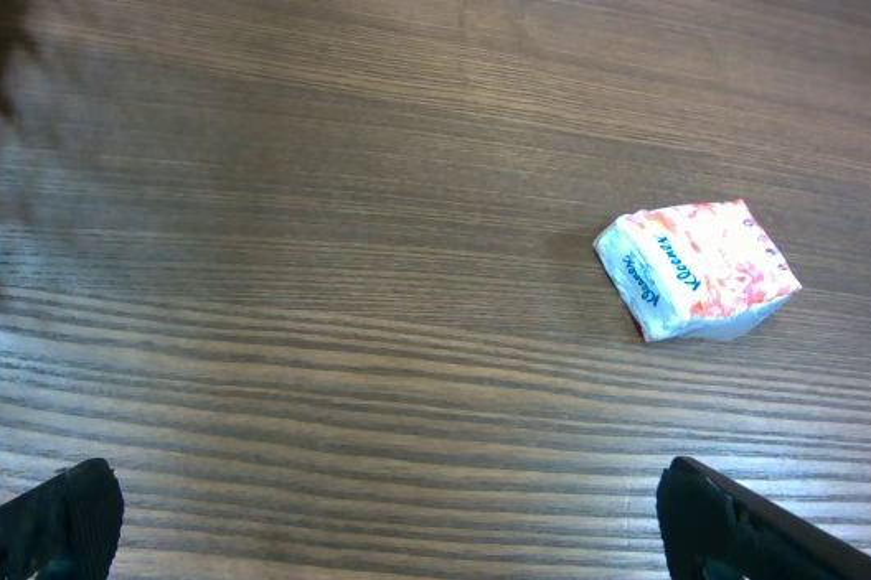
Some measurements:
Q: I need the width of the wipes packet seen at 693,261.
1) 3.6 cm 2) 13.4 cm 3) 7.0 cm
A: 3
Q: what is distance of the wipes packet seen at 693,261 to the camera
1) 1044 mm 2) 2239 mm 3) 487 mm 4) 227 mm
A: 4
